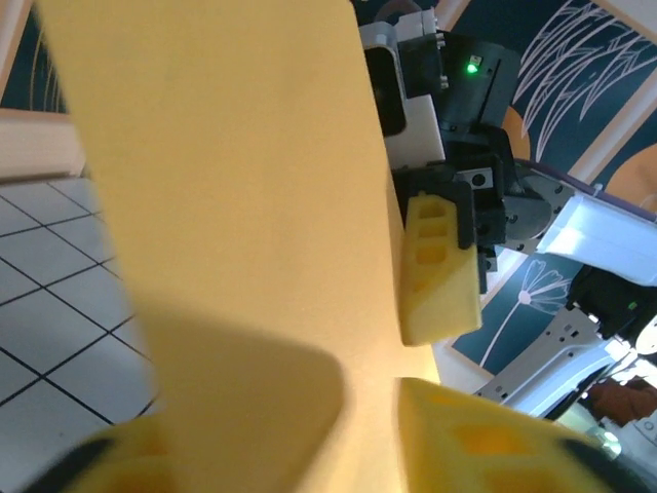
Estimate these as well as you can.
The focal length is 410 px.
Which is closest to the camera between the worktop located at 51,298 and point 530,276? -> worktop located at 51,298
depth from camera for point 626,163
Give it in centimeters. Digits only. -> 67.4
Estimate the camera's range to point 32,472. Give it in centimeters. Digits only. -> 33.6
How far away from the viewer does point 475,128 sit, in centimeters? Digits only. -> 25.4
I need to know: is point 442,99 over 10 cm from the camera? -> Yes
